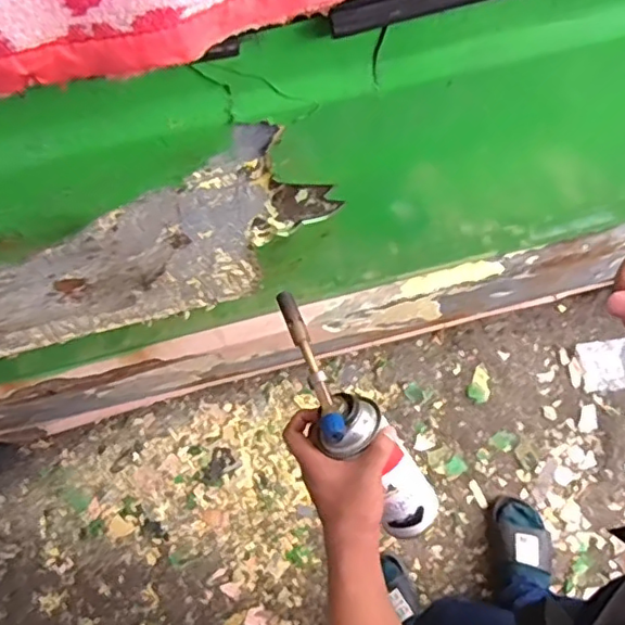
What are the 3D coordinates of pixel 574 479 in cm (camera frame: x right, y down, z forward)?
(52.1, 33.1, 126.4)

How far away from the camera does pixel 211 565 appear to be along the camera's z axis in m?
1.264

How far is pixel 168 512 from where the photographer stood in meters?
1.285

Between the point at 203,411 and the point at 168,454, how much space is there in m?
0.110

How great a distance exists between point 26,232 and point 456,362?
1036mm

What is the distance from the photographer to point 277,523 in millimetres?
1271

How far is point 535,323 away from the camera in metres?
1.338

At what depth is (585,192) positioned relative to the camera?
140.5 cm

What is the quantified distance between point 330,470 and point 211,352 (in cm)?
30.2

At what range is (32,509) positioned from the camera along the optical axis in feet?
4.212

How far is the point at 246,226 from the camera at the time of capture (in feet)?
1.741

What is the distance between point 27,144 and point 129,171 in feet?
0.220

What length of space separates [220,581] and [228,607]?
0.050 m

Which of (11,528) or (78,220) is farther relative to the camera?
(11,528)

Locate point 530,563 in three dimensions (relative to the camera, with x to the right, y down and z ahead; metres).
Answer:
(0.399, 0.460, 1.165)

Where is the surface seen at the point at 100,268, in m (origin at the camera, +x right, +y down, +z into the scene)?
(-0.177, -0.037, 0.531)

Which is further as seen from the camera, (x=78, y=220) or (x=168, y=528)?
(x=168, y=528)

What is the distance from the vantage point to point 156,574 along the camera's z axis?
1.252 metres

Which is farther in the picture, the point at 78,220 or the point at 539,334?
the point at 539,334

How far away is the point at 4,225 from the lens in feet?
1.441

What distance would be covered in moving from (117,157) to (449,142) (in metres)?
1.082
